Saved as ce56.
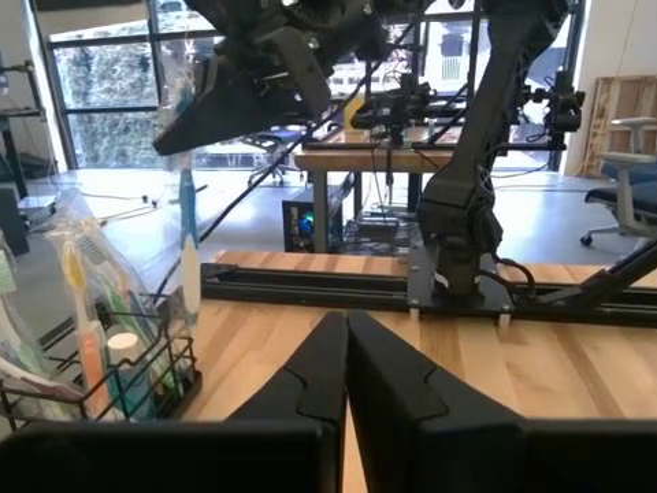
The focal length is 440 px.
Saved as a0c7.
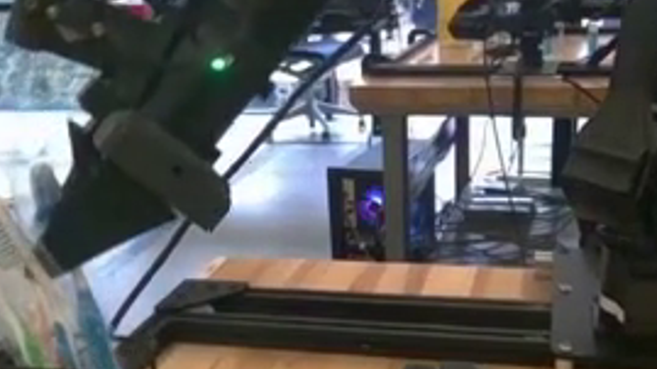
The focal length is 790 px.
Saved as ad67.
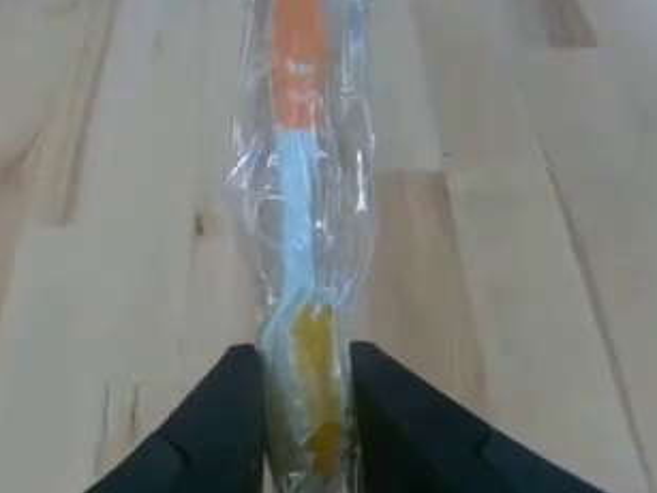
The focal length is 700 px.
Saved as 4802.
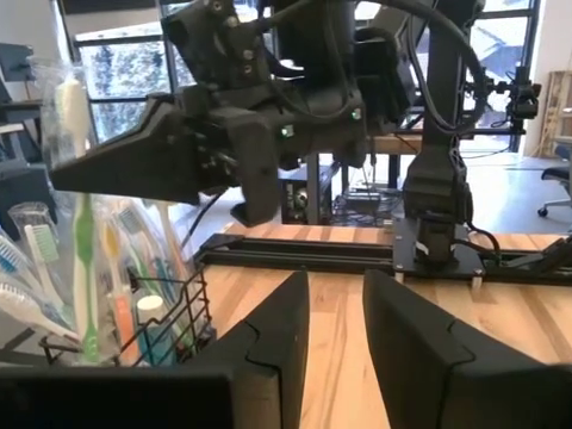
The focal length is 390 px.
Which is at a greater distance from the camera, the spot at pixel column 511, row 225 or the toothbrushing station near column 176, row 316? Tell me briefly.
The more distant is the spot at pixel column 511, row 225.
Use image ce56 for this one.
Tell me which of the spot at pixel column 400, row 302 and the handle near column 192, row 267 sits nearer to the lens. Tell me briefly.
The handle near column 192, row 267 is the nearer one.
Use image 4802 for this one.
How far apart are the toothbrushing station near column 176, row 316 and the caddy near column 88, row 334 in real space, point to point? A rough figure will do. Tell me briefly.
I get 0.09 metres.
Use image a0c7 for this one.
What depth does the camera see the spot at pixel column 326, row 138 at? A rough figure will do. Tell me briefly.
I'd say 4.57 metres.
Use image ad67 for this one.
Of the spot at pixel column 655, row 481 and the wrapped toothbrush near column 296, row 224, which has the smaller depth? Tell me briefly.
The wrapped toothbrush near column 296, row 224 is closer to the camera.
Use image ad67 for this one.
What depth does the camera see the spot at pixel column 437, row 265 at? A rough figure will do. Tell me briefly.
Around 0.27 metres.
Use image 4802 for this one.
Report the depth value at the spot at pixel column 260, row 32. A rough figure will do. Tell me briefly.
That's 0.23 metres.
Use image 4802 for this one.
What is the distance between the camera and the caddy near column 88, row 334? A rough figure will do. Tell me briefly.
Estimated at 0.29 metres.
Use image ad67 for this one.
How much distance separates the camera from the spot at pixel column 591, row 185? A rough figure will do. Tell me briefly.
0.30 metres, roughly.
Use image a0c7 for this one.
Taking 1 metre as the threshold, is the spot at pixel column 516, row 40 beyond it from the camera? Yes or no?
Yes.
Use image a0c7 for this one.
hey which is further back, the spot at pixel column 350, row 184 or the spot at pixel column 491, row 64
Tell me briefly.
The spot at pixel column 350, row 184, by depth.
